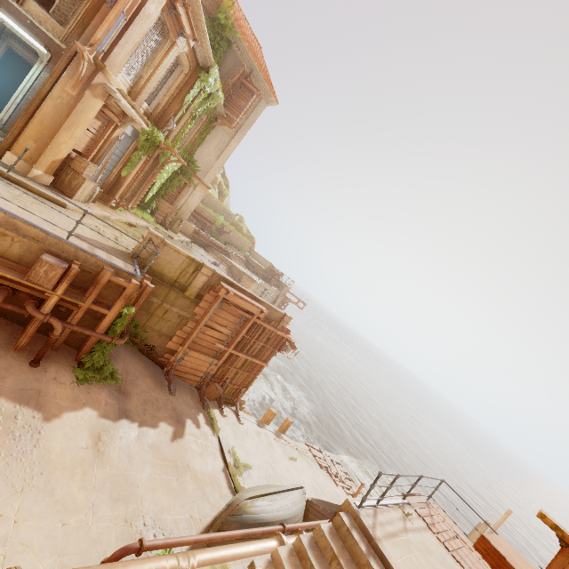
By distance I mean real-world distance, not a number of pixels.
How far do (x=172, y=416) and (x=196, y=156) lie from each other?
17.6 m

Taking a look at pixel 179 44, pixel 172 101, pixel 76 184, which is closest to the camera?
pixel 76 184

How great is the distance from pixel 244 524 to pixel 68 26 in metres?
18.3

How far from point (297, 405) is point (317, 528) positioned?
24.5 metres

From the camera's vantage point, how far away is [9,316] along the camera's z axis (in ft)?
24.4

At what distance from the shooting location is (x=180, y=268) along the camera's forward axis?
11.2 meters

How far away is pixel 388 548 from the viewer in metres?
6.16

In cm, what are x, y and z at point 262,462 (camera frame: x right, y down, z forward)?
(-96, 789, 1259)

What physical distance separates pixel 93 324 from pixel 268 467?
374 inches

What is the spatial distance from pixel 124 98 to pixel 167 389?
11.7m

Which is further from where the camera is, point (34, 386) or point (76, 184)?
point (76, 184)

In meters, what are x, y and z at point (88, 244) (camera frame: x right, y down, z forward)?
(-5.83, -1.20, 8.46)

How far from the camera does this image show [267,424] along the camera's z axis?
16.5 m

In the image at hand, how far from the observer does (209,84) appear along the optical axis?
15.4 metres

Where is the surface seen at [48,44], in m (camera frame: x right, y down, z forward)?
(-8.95, -9.12, 10.79)

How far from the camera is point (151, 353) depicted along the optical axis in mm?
11852

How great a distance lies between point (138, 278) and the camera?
8.72 m

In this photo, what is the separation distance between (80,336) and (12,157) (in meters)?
6.28

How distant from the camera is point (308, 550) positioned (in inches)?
222

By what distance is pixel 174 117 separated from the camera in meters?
15.0

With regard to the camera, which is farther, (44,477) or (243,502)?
(243,502)

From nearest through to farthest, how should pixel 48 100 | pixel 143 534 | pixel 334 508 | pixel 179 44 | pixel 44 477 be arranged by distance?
pixel 44 477, pixel 143 534, pixel 48 100, pixel 179 44, pixel 334 508
